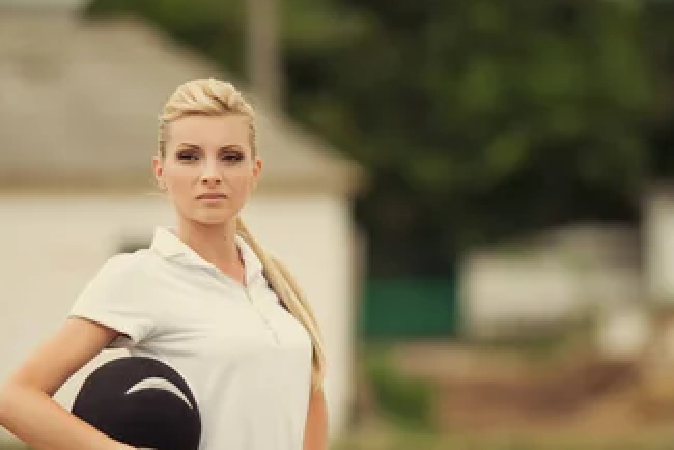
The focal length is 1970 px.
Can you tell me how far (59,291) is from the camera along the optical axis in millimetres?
21514

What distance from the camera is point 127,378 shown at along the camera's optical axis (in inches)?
143

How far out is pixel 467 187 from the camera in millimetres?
43211

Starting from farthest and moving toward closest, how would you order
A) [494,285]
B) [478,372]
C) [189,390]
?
1. [494,285]
2. [478,372]
3. [189,390]

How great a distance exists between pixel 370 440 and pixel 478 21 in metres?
25.4

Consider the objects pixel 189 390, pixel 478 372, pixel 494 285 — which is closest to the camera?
pixel 189 390

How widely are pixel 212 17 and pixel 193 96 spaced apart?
39.3 m

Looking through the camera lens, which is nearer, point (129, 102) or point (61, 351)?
point (61, 351)

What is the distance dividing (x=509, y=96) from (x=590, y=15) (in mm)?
4533

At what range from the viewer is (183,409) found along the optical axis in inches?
143

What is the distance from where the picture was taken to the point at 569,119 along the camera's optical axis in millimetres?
43546

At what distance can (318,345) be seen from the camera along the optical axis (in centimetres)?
404

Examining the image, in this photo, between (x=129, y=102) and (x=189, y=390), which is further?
(x=129, y=102)

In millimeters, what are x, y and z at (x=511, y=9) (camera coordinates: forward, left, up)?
(45936, -4058, 5024)

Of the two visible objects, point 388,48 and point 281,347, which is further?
point 388,48

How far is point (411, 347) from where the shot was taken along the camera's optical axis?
130 ft

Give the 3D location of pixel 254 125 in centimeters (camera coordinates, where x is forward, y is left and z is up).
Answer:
(394, 16, 20)

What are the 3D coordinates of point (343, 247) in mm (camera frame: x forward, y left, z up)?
(22246, -70, -257)

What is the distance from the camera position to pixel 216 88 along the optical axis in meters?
3.85

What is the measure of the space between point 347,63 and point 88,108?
70.2 feet

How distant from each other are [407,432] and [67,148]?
212 inches

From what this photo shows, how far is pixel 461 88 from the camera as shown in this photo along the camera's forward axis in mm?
43616

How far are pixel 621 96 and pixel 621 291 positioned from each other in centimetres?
479
